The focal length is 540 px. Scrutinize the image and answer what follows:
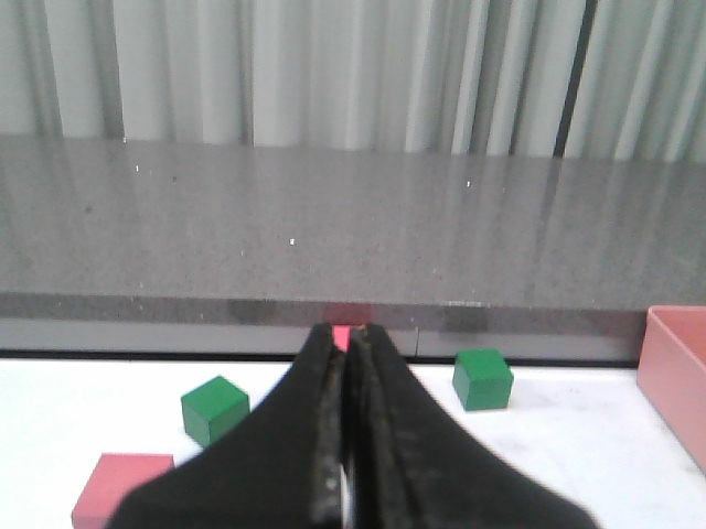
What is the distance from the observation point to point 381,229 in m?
0.807

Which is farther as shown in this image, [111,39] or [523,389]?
[111,39]

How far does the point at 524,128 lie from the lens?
1234 mm

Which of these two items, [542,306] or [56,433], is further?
[542,306]

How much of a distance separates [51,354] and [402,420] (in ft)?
2.287

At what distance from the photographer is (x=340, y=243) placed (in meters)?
0.758

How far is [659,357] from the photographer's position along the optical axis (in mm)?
601

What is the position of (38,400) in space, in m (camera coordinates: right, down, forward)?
(-0.341, 0.174, 0.590)

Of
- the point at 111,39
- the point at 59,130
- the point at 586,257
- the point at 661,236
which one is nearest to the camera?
the point at 586,257

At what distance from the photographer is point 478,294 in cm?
64.9

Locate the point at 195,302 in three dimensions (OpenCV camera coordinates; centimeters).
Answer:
(-18.1, 7.2, 62.0)

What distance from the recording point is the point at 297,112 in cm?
118.3

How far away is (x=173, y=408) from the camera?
58.8 centimetres

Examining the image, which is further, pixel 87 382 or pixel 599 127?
pixel 599 127

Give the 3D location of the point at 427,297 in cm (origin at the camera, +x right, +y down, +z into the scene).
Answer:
(8.7, 6.7, 63.8)

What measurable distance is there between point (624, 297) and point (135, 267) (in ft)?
1.964

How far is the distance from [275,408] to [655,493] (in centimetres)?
56.7

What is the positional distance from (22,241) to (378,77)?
75.5 centimetres

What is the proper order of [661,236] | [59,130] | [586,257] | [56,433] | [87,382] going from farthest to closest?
[59,130] → [661,236] → [586,257] → [87,382] → [56,433]

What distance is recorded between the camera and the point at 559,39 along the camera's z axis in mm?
1121

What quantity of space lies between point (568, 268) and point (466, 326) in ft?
0.600

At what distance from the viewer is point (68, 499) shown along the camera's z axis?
1.581ft

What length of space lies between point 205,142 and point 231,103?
104 mm
